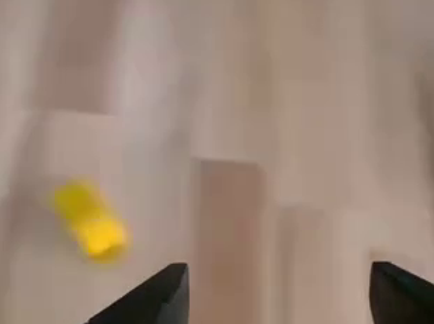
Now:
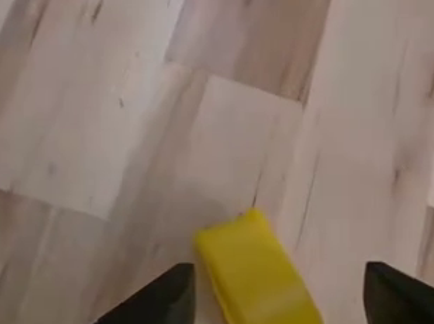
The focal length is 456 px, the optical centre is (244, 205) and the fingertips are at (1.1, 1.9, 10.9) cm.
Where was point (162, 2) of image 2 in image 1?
[13, 75]
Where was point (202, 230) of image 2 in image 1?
[51, 192]
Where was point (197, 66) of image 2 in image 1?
[43, 108]
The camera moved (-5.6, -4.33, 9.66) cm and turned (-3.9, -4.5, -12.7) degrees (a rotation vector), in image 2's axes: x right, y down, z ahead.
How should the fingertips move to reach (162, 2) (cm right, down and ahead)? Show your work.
Match in image 1: (13, 75)
Lens distortion: small
Corrected for the turn = (13, 75) rotated by (3.9, 4.5, 12.7) degrees = (88, 2)
Disparity in x = 88 − 162 = -74 px
Pixels from centre = 88 − 244 = -156 px
Depth = (focal length × move right − pixels from centre × move ahead) ÷ disparity = (456 × (-5.6) − (-156) × 9.66) ÷ (-74) = (-2553.6 − (-1506.96)) ÷ (-74) = -1046.64 ÷ (-74) = 14.1 cm
Right of the camera = (x − centre x) × depth ÷ focal length = (162 − 244) × 14.1 ÷ 456 = -2.5 cm
Down from the camera = (y − centre y) × depth ÷ focal length = (2 − 205) × 14.1 ÷ 456 = -6.3 cm
From the fingertips = (right, down, depth) − fingertips = (-2.5, -6.3, 14.1) − (1.1, 1.9, 10.9) = (-3.6, -8.2, 3.2) cm
Between the fingers? no
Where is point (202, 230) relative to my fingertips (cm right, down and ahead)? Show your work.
Match in image 1: (51, 192)
Lens distortion: small
Corrected for the turn = (51, 192) rotated by (3.9, 4.5, 12.7) degrees = (101, 124)
Disparity in y = 124 − 230 = -106 px
Pixels from centre = 124 − 205 = -81 px
Depth = (focal length × move down − pixels from centre × move ahead) ÷ disparity = (456 × (-4.33) − (-81) × 9.66) ÷ (-106) = (-1974.48 − (-782.46)) ÷ (-106) = -1192.02 ÷ (-106) = 11.2 cm
Right of the camera = (x − centre x) × depth ÷ focal length = (202 − 244) × 11.2 ÷ 456 = -1.0 cm
Down from the camera = (y − centre y) × depth ÷ focal length = (230 − 205) × 11.2 ÷ 456 = 0.6 cm
From the fingertips = (right, down, depth) − fingertips = (-1.0, 0.6, 11.2) − (1.1, 1.9, 10.9) = (-2.1, -1.3, 0.3) cm
Between the fingers? maybe
